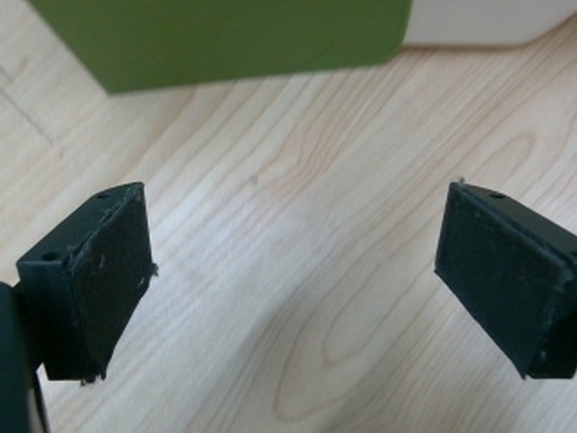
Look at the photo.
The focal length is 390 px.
**Question:** Camera distance of the spot at (529, 202)?
A. 65 mm
B. 136 mm
C. 15 mm
D. 31 mm
**Answer:** B

**Question:** Camera distance of the spot at (296, 100)?
A. 61 mm
B. 171 mm
C. 102 mm
**Answer:** B

**Question:** Camera distance of the spot at (91, 179)?
A. 303 mm
B. 174 mm
C. 100 mm
D. 526 mm
**Answer:** B

